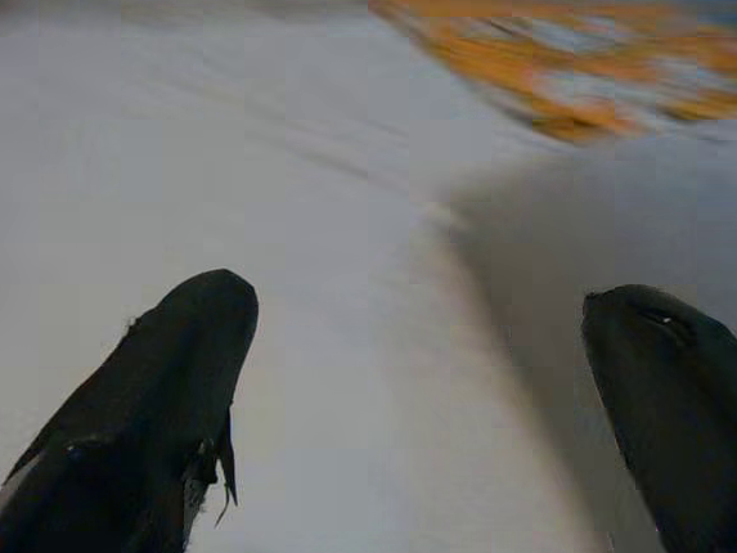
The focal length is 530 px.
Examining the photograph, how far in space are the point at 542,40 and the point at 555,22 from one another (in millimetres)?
134

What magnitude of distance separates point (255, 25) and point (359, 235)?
0.551 metres

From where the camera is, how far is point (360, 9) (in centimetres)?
91.4

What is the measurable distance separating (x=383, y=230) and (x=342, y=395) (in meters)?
0.179

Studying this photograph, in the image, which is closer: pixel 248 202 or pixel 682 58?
pixel 248 202

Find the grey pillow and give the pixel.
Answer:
(651,225)

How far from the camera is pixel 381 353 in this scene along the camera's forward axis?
1.154 feet

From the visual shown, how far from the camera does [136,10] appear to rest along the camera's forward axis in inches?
32.63

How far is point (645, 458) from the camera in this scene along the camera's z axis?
8.1 cm

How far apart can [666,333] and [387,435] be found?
244 mm

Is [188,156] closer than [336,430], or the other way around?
[336,430]

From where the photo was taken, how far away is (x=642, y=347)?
8.2 centimetres

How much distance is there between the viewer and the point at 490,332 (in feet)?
1.236

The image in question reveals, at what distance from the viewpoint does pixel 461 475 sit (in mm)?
292

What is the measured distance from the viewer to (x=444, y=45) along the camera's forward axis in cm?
82.8

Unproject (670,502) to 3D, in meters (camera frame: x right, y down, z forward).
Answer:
(0.043, 0.032, 0.075)

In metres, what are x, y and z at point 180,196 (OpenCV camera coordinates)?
(-0.165, -0.071, 0.461)

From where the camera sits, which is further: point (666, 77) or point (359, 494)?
point (666, 77)
